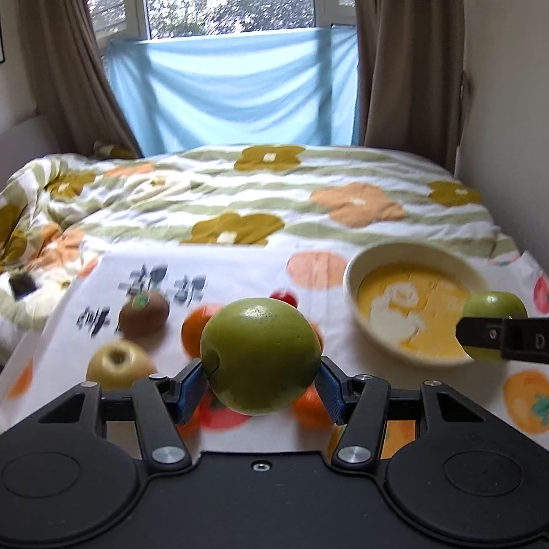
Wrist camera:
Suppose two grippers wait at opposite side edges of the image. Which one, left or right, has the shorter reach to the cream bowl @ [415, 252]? right
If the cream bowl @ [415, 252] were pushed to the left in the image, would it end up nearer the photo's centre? yes
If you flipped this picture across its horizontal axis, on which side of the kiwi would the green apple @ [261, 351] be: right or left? right
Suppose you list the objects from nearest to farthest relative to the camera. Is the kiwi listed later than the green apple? yes
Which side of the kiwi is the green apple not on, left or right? left
